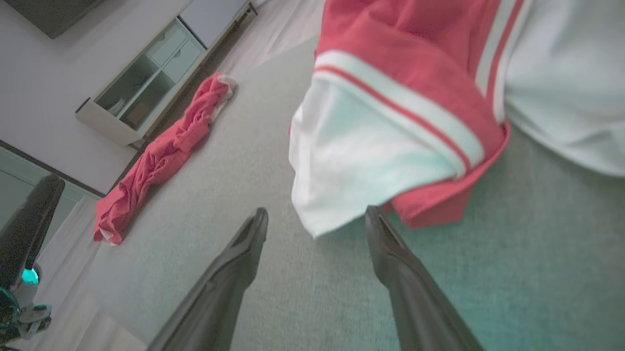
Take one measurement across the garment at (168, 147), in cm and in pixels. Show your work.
Real size ≈ 33.6 cm
Endpoints: (94, 240), (226, 76)
Apparent size = sqrt((226 - 94)^2 + (240 - 76)^2) = 211 px
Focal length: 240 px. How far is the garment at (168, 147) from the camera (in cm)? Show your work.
Depth = focal length * real size / apparent size = 240 * 33.6 / 211 = 38.2 cm
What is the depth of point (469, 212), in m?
0.123
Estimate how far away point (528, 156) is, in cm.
11.9
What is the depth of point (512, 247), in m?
0.108
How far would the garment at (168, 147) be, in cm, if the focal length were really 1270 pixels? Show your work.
Depth = focal length * real size / apparent size = 1270 * 33.6 / 211 = 202.2 cm
